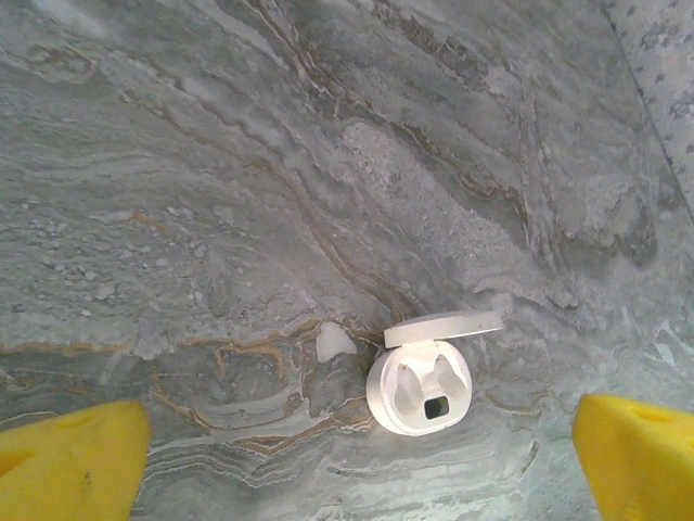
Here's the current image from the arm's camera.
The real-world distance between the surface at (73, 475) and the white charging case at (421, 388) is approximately 6 in.
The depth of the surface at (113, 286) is 6 in.
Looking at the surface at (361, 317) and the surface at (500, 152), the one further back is the surface at (500, 152).
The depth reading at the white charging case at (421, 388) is 8 in.
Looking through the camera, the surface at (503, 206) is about 12 in away.
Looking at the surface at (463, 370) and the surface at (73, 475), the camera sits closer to the surface at (73, 475).
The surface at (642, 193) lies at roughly 19 in from the camera.
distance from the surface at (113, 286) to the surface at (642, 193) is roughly 21 in
